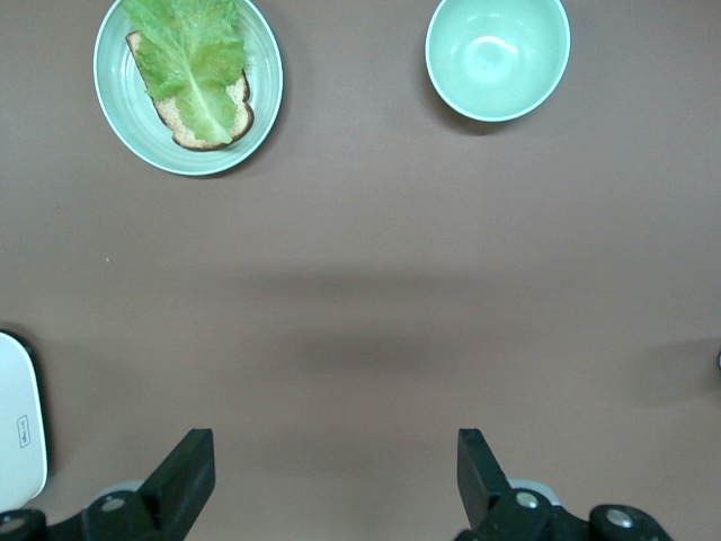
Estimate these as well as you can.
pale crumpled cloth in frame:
False.
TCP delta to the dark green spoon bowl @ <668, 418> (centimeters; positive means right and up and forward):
Not found.
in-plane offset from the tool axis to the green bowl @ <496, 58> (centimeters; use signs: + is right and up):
14.6, 26.1
